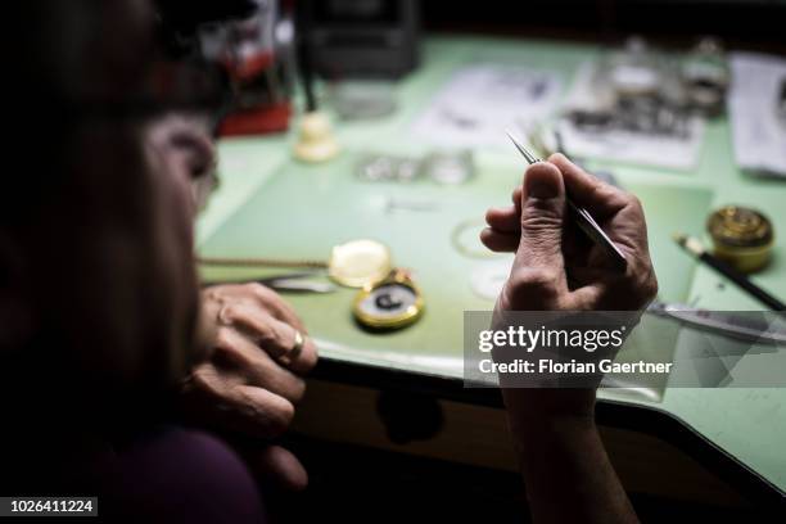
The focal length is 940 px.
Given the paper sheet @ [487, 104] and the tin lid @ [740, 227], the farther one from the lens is the paper sheet.
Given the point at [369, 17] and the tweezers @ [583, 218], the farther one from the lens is the point at [369, 17].
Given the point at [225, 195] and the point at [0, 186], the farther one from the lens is the point at [225, 195].
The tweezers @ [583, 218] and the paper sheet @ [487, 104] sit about 47.2 centimeters from each other.
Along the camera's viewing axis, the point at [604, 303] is 57.3 centimeters out.
